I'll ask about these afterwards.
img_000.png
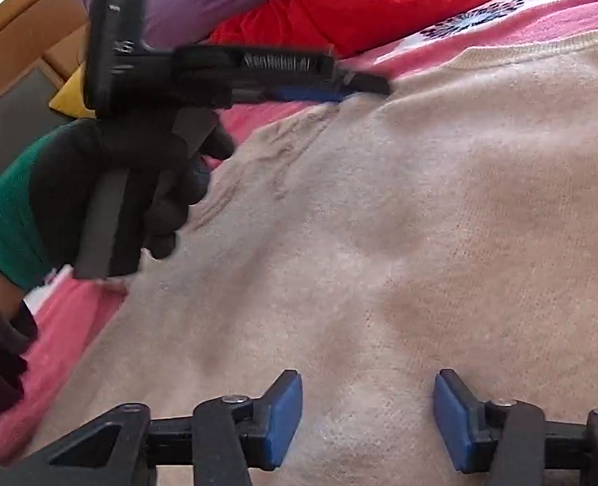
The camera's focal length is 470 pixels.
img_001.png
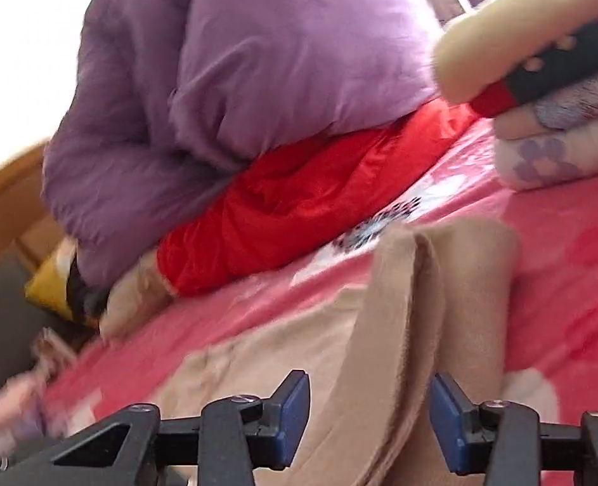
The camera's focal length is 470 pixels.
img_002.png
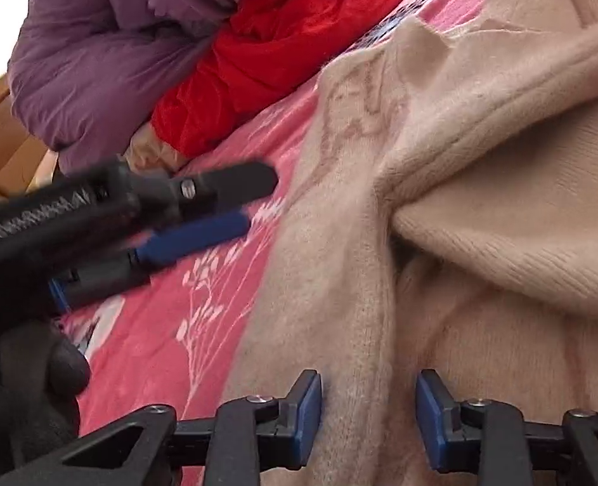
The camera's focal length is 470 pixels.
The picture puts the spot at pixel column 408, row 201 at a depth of 180 mm.
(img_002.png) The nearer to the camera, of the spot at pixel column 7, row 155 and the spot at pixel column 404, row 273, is the spot at pixel column 404, row 273.
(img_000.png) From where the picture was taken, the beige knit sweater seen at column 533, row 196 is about 162 mm away.
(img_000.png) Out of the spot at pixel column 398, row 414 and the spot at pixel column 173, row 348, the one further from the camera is the spot at pixel column 173, row 348.
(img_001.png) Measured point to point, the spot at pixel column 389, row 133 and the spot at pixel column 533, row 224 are 373 mm apart.
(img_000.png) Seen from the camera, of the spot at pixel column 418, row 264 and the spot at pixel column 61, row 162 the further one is the spot at pixel column 61, row 162.
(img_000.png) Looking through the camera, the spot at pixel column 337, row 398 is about 151 mm away.
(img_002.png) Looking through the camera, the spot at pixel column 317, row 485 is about 125 mm away.
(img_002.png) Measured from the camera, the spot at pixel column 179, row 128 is 680 mm away.
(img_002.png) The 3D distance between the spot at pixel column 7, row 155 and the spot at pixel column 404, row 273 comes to 1353 mm.
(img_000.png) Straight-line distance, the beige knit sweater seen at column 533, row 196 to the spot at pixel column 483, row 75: 121 mm.
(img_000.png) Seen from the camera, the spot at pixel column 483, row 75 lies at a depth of 250 mm.
